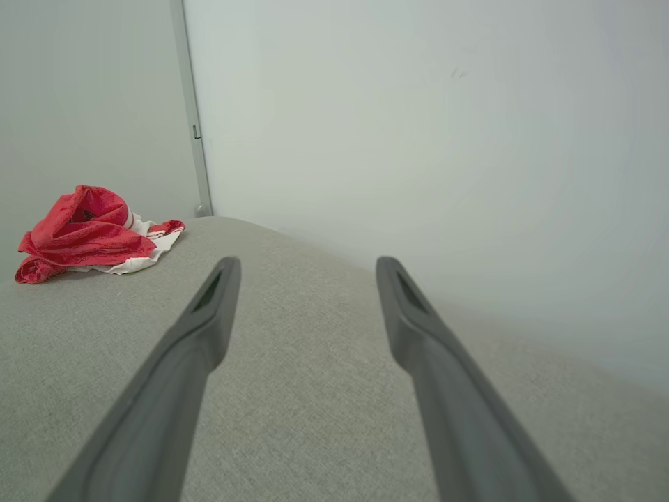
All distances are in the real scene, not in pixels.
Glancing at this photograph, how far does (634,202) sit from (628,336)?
0.18m

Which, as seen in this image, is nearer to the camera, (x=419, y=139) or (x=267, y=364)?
(x=267, y=364)

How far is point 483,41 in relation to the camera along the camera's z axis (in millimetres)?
454

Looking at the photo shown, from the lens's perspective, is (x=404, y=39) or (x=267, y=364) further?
(x=404, y=39)

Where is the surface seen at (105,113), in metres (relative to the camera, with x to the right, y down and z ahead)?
(-0.498, -0.301, 0.687)

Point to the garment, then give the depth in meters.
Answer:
(86, 233), 0.415 meters

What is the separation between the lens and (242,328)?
1.128ft

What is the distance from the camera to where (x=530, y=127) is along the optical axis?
0.46m

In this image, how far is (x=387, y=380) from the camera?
0.30 metres

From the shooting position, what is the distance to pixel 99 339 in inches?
12.50

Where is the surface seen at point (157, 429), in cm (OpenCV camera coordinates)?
(-3.2, 3.2, 5.8)

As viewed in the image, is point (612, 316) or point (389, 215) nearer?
point (612, 316)

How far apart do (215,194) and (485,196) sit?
0.72m

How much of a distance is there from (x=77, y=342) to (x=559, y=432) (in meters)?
0.43

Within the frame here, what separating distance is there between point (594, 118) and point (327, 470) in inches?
18.60

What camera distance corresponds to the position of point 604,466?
24.9 centimetres

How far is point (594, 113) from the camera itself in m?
0.41

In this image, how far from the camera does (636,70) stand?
37.8 cm
